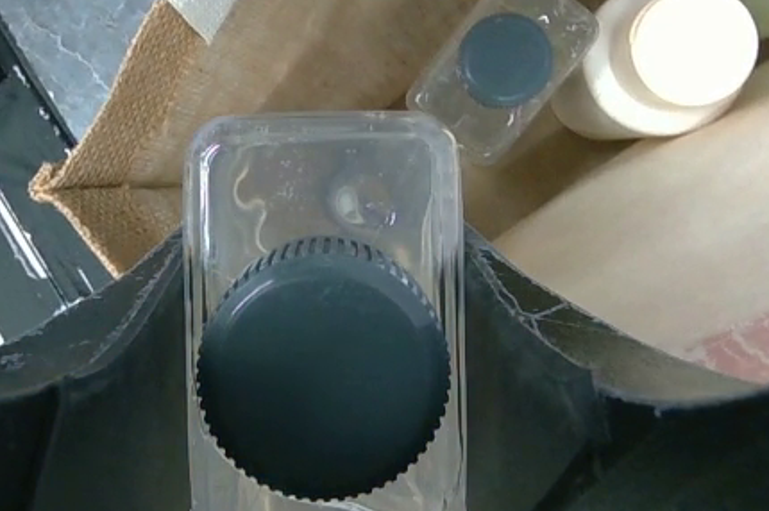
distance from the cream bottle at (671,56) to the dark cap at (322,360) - 22.5cm
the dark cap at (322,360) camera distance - 10.2cm
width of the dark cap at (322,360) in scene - 3.7cm
